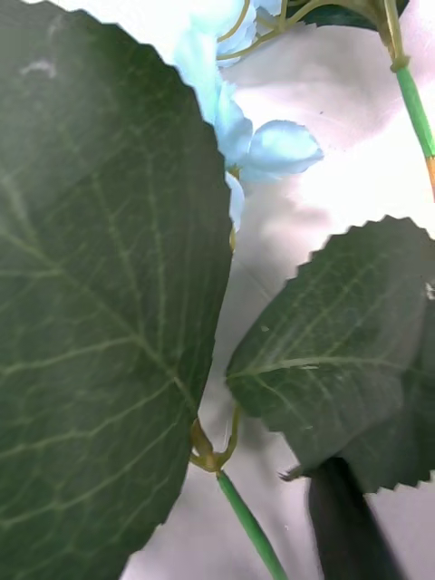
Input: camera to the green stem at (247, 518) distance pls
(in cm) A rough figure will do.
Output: 10 cm.
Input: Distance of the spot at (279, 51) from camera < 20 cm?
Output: Yes.
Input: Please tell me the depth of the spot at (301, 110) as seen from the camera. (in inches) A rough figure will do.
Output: 6 in.
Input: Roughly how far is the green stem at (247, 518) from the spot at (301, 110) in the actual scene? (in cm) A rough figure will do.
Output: 15 cm.
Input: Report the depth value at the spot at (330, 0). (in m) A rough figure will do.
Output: 0.12 m.
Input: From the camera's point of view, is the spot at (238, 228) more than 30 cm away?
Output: No.
